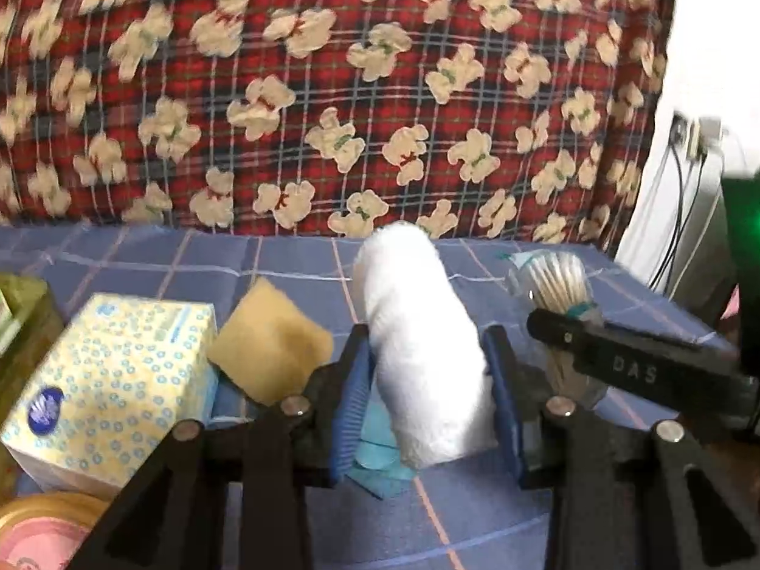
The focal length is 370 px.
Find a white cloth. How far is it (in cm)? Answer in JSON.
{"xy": [433, 384], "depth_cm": 9.1}
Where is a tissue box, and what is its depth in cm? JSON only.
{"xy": [129, 370], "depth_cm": 12.1}
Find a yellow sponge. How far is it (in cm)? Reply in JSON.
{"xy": [268, 346], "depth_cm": 17.9}
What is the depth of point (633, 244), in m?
0.692
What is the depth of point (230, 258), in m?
0.347
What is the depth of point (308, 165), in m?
0.414
